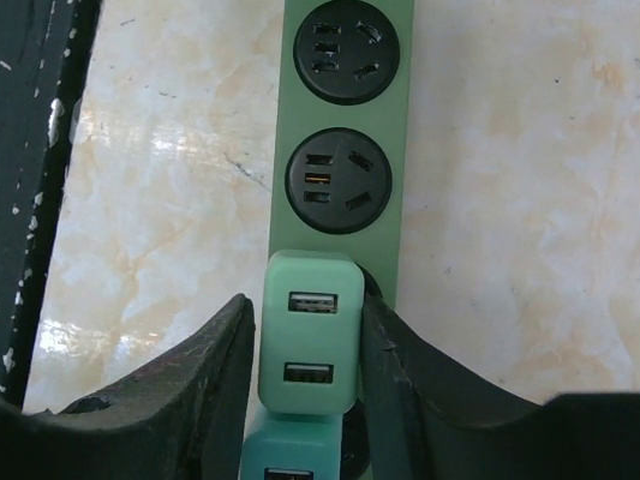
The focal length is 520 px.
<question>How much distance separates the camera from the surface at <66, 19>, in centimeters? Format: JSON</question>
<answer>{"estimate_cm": 20.1}</answer>
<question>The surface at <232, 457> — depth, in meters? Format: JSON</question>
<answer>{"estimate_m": 0.108}</answer>
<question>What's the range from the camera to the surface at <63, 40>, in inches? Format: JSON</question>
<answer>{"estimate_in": 7.9}</answer>
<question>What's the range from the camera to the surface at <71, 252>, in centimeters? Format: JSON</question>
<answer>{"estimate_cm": 20.4}</answer>
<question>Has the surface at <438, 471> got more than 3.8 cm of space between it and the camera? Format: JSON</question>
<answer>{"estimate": true}</answer>
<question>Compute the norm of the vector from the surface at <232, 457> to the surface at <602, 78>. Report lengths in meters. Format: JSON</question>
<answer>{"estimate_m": 0.205}</answer>
